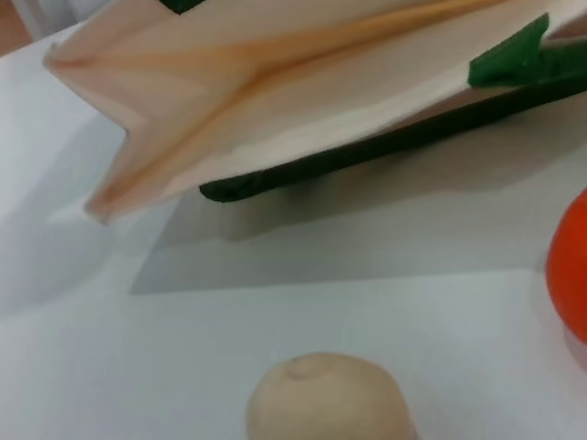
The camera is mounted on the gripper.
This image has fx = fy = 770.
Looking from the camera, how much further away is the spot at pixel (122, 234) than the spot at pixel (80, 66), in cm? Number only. 8.3
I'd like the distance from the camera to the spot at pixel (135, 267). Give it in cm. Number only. 46.8
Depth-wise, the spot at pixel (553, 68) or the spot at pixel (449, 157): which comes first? spot at pixel (553, 68)
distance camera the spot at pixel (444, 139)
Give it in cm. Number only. 47.8
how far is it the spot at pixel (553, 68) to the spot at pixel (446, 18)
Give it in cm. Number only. 10.5
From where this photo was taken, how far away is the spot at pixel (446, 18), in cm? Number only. 47.3
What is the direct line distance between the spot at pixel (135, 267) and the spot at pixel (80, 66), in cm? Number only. 12.5
